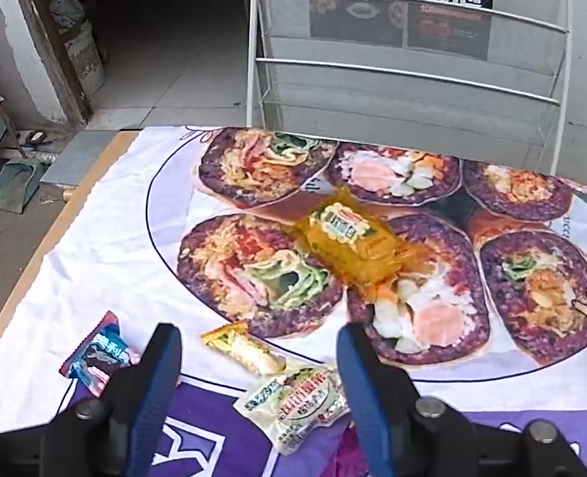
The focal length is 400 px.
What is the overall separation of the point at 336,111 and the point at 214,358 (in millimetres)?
555

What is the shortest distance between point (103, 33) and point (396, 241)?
8.750 feet

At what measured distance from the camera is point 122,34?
2084 millimetres

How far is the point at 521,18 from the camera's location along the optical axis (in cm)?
50.7

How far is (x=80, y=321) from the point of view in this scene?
0.304m

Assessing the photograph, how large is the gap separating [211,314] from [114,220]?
160 mm

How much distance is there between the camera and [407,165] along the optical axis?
399 millimetres

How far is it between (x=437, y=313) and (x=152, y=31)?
236.7cm

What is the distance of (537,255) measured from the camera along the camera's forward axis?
12.48 inches

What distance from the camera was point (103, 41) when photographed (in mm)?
2057

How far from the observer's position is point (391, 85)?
2.084ft

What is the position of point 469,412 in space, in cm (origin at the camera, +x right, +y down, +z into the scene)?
(12.6, 12.2, 24.2)

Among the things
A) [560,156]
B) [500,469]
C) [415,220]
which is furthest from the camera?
[560,156]

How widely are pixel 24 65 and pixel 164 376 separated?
1.691m

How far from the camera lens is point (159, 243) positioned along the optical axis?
1.158 ft

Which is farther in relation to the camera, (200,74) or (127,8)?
(127,8)

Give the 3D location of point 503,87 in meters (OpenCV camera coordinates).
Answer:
(0.389, -0.269, 0.614)

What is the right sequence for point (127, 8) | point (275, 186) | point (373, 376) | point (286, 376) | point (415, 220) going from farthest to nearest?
point (127, 8) > point (275, 186) > point (415, 220) > point (286, 376) > point (373, 376)

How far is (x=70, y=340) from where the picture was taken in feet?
0.963

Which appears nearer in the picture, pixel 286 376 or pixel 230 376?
pixel 286 376

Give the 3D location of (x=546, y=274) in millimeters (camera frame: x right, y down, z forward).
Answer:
(228, 33, 304)

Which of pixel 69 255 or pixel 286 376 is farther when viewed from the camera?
pixel 69 255

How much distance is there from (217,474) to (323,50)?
685 millimetres
